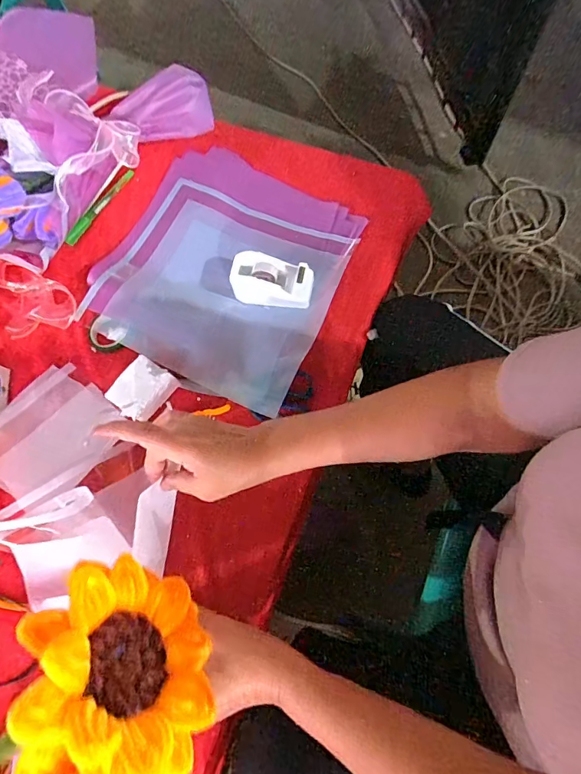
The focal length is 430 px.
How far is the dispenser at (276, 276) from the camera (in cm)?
55.7
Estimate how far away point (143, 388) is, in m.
0.495
